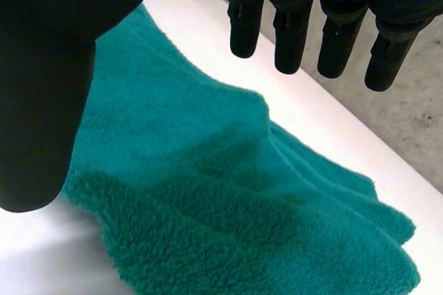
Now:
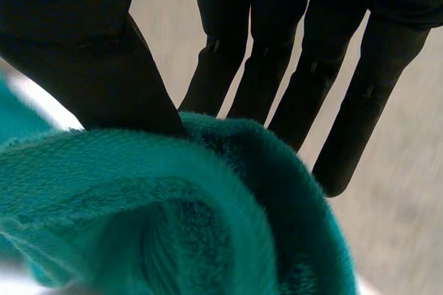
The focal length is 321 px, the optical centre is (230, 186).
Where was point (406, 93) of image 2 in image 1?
out of view
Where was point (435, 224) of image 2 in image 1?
out of view
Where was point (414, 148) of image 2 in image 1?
out of view
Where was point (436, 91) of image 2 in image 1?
out of view
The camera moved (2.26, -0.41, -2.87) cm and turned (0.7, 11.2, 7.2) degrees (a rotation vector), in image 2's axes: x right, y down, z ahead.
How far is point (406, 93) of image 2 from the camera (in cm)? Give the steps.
Same point in image 1: out of view, so can't triangulate
Estimated depth ~ 54.5 cm
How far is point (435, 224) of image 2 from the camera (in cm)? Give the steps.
Same point in image 1: out of view, so can't triangulate
Estimated depth ~ 59.0 cm
